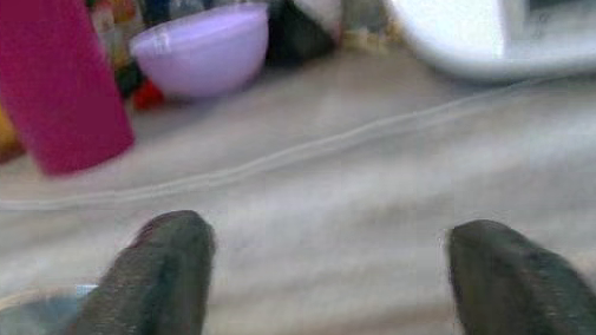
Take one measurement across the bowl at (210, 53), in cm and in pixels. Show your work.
Physical span ≈ 11.7 cm
Edge pixels: (144, 72), (268, 37)
Span in pixels = √((268 - 144)² + (72 - 37)²) = 129 px
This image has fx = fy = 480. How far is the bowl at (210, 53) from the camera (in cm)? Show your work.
Depth = focal length × physical span / span in pixels = 480 × 11.7 / 129 = 43.5 cm
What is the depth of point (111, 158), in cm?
38.0
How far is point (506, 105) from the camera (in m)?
0.313
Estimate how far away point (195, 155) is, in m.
0.356
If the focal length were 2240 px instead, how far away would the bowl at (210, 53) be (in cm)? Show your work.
Depth = focal length × physical span / span in pixels = 2240 × 11.7 / 129 = 203.2 cm
